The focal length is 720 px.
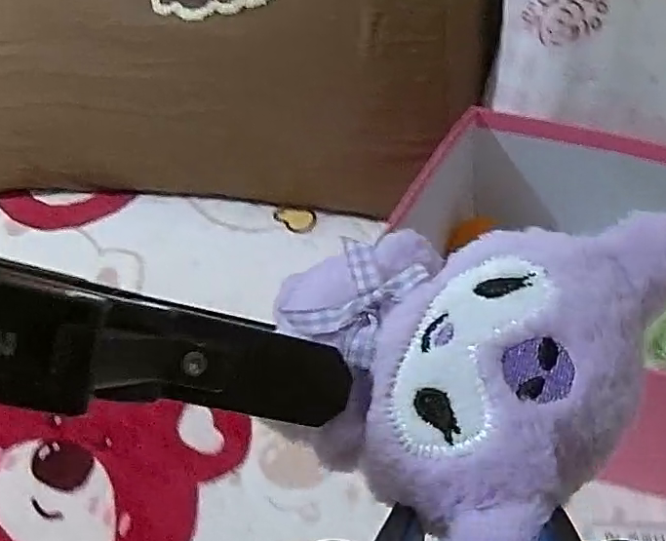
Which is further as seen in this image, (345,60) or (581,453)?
(345,60)

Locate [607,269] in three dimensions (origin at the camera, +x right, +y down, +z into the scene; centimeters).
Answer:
(5.5, -0.1, 14.1)

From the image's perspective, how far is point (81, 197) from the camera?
2.276ft

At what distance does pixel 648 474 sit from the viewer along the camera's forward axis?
14.64 inches

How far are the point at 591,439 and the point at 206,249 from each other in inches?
19.71

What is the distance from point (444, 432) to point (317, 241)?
459 millimetres

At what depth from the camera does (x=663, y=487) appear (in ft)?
1.23

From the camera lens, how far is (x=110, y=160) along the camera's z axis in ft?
2.16

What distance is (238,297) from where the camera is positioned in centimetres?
55.6

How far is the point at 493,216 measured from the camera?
0.56 metres

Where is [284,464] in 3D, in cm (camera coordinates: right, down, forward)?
(-3.2, 11.9, 44.3)

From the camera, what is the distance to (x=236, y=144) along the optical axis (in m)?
0.60

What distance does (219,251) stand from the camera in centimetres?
60.0

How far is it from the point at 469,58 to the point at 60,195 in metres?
0.42

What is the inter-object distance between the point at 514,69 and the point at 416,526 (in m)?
0.44

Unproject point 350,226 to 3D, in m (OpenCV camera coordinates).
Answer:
(0.014, -0.036, 0.601)

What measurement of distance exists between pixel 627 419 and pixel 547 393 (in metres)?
0.02

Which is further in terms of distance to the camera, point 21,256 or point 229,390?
point 21,256

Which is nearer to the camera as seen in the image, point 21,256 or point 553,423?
point 553,423

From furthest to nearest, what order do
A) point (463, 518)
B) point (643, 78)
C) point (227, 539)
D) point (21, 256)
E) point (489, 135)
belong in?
point (21, 256), point (489, 135), point (643, 78), point (227, 539), point (463, 518)

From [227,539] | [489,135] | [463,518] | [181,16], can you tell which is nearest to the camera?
[463,518]

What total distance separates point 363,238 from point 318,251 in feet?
0.12

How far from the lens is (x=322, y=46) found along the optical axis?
52.8cm
